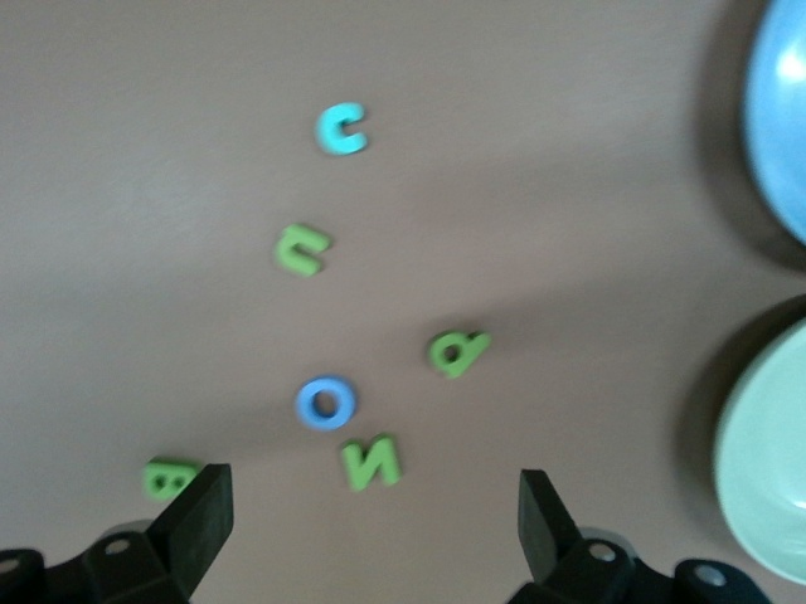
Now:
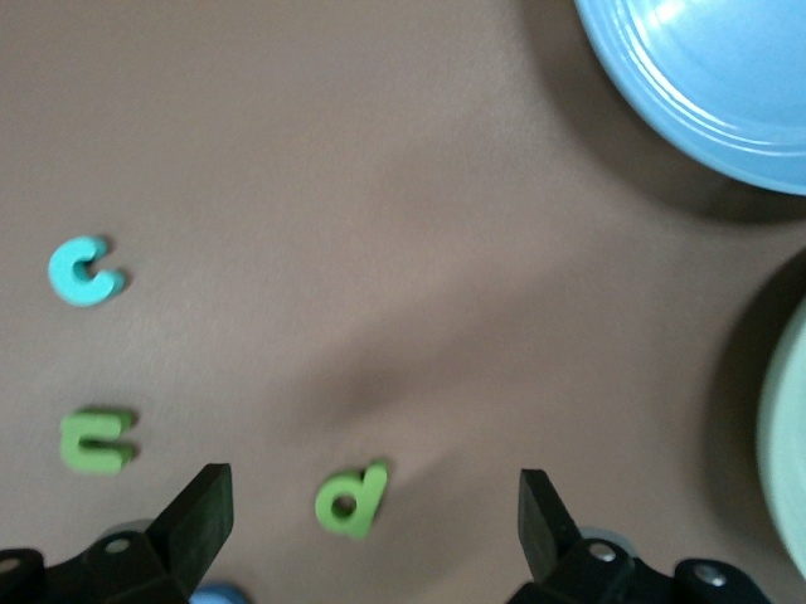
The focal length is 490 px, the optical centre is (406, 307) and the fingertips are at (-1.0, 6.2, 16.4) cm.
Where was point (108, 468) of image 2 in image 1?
[305, 272]
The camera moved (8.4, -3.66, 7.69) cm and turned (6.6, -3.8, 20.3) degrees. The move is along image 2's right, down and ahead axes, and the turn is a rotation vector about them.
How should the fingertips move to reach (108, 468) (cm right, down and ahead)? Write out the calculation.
Same point in image 1: (305, 272)
Lens distortion: small
Without the rotation = (305, 272) rotated by (-6.6, 3.8, -20.3) degrees = (342, 359)
Parallax in x = 342 - 108 = 234 px
Pixels from centre = 342 - 406 = -64 px
Depth = (focal length × move right - pixels from centre × move ahead) / parallax = (490 × 8.4 - (-64) × 7.69) / 234 = (4116 - (-492.16)) / 234 = 4608.16 / 234 = 19.7 cm
Right of the camera ≈ -12.1 cm
Down from the camera ≈ 6.6 cm
Offset = (right, down, depth) - fingertips = (-12.1, 6.6, 19.7) - (-1.0, 6.2, 16.4) = (-11.1, 0.4, 3.3) cm
Between the fingers? no
